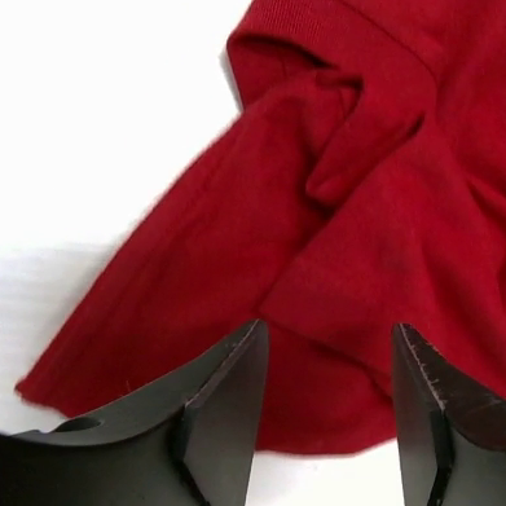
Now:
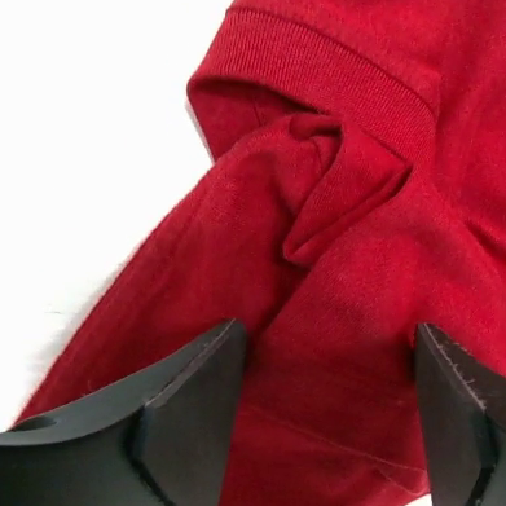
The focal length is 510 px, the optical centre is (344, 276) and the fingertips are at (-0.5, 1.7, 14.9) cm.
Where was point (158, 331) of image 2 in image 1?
[191, 257]
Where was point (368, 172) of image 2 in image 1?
[382, 121]
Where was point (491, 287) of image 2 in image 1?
[481, 238]
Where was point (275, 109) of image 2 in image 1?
[301, 65]
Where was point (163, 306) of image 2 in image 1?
[196, 233]
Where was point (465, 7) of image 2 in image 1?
out of view
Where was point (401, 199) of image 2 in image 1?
[408, 151]
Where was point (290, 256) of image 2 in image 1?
[312, 192]
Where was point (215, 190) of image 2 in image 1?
[248, 129]
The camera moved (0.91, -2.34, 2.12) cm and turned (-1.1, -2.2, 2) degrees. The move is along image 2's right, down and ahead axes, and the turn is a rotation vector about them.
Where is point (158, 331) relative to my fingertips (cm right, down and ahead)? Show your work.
Same point in image 1: (191, 257)
Lens distortion: small
With the camera's turn undone = (191, 257) rotated by (1.1, 2.2, -2) degrees = (211, 252)
Parallax in y = 252 - 331 = -79 px
Pixels from centre = 252 - 276 = -24 px
Depth = (focal length * move down - pixels from centre * move ahead) / parallax = (510 * (-2.34) - (-24) * 2.12) / (-79) = (-1193.4 - (-50.88)) / (-79) = -1142.52 / (-79) = 14.5 cm
Right of the camera = (x - centre x) * depth / focal length = (158 - 344) * 14.5 / 510 = -5.3 cm
Down from the camera = (y - centre y) * depth / focal length = (331 - 276) * 14.5 / 510 = 1.6 cm
From the fingertips = (right, down, depth) - fingertips = (-5.3, 1.6, 14.5) - (-0.5, 1.7, 14.9) = (-4.8, -0.1, -0.4) cm
Between the fingers? maybe
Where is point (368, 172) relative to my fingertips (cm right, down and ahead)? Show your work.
Same point in image 1: (382, 121)
Lens distortion: small
With the camera's turn undone = (382, 121) rotated by (1.1, 2.2, -2) degrees = (396, 108)
Parallax in y = 108 - 172 = -64 px
Pixels from centre = 108 - 276 = -168 px
Depth = (focal length * move down - pixels from centre * move ahead) / parallax = (510 * (-2.34) - (-168) * 2.12) / (-64) = (-1193.4 - (-356.16)) / (-64) = -837.24 / (-64) = 13.1 cm
Right of the camera = (x - centre x) * depth / focal length = (368 - 344) * 13.1 / 510 = 0.6 cm
Down from the camera = (y - centre y) * depth / focal length = (172 - 276) * 13.1 / 510 = -2.7 cm
From the fingertips = (right, down, depth) - fingertips = (0.6, -2.7, 13.1) - (-0.5, 1.7, 14.9) = (1.1, -4.4, -1.8) cm
Between the fingers? no
